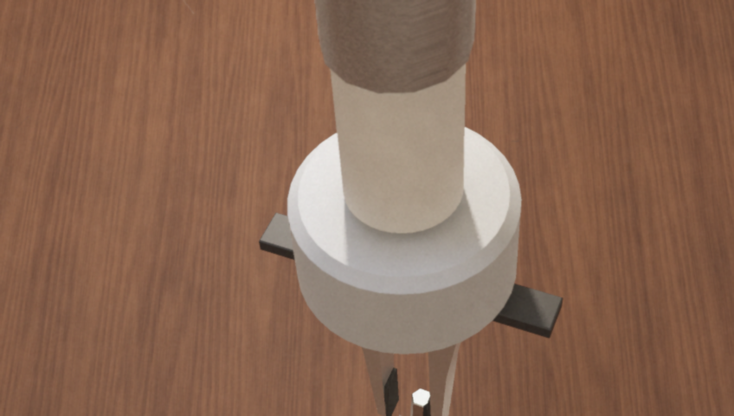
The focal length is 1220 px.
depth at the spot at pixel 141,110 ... 78.2 centimetres
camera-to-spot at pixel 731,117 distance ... 78.8 centimetres
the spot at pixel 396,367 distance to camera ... 70.3 centimetres
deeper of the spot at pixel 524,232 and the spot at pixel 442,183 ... the spot at pixel 524,232
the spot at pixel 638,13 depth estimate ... 82.5 centimetres
